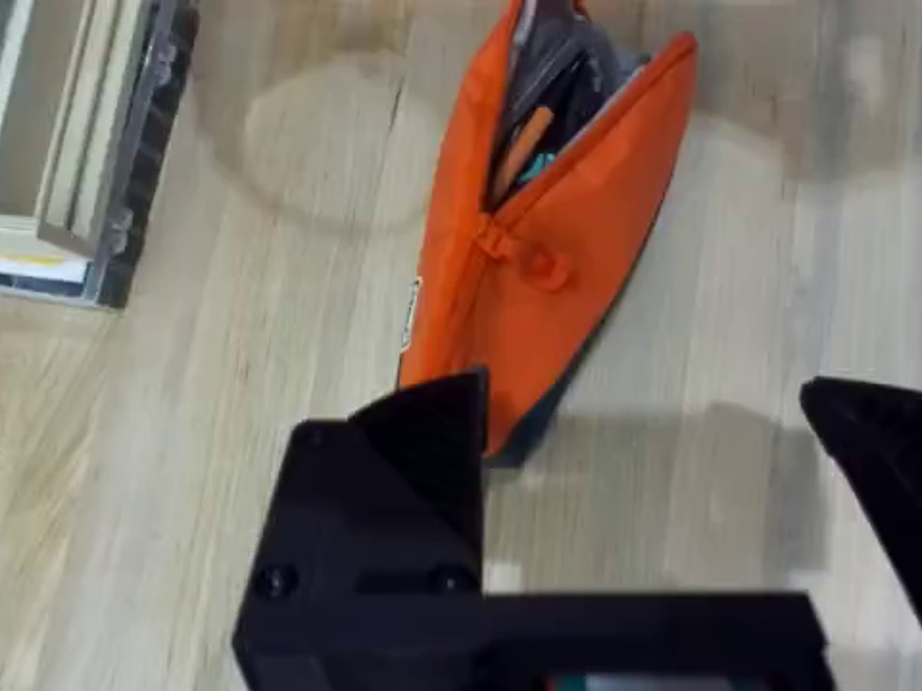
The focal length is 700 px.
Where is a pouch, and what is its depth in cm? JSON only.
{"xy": [529, 256], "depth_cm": 30.9}
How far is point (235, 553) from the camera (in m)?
0.380
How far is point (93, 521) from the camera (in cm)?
39.4
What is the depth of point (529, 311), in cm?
32.3
